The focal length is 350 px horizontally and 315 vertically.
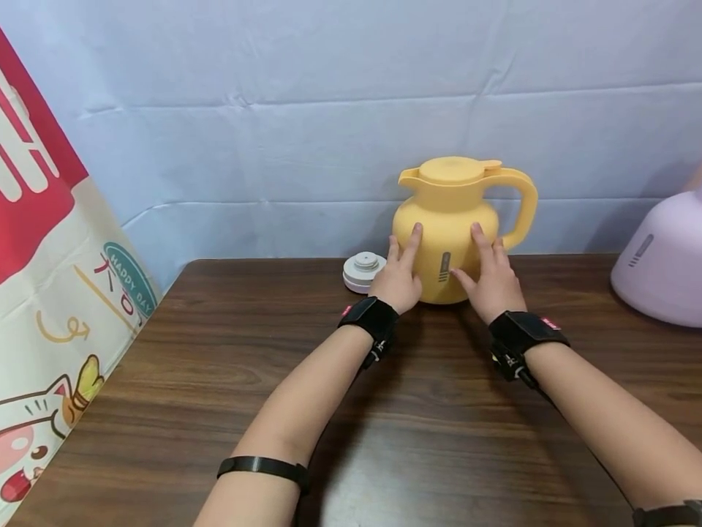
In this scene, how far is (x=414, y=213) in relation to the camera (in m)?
0.550

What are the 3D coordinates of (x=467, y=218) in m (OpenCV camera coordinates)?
(0.163, -0.071, 0.522)

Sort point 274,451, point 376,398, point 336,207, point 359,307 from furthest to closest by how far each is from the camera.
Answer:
point 336,207 → point 376,398 → point 359,307 → point 274,451

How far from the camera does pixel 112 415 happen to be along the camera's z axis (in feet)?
1.615

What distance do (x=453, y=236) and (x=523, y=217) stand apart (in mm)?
111

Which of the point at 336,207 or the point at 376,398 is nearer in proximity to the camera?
the point at 376,398

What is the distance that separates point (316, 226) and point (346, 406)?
378 mm

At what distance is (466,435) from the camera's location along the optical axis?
17.96 inches

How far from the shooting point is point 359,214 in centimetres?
68.1

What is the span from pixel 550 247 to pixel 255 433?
0.660m

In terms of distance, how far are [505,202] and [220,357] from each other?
57.6cm

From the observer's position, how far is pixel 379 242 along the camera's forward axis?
71.8 cm

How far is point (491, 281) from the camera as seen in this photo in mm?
488

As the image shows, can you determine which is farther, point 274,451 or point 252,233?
point 252,233

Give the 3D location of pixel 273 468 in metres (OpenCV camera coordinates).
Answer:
(-0.065, 0.193, 0.291)

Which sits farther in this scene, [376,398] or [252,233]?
[252,233]

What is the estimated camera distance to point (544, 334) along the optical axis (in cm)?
41.7

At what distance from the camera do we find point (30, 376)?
0.417 metres

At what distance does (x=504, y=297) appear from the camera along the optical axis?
471 mm

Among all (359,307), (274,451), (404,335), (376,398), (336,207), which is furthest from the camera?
(336,207)

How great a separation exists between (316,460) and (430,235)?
14.66 inches

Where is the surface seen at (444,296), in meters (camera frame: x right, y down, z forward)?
(0.151, 0.059, 0.594)

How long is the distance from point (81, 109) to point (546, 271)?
2.934 feet
